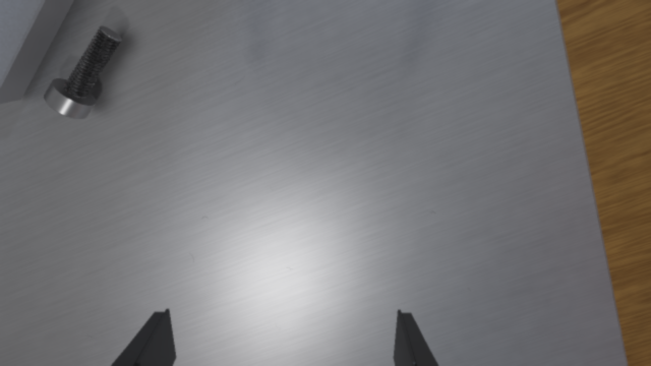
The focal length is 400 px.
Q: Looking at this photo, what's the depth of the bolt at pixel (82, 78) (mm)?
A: 180 mm
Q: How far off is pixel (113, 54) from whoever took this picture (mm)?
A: 190 mm
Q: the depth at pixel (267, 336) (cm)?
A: 24.6 cm
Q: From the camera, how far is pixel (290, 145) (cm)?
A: 20.5 cm
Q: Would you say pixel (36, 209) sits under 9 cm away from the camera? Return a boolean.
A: False
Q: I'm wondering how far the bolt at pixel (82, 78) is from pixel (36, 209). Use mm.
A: 86 mm
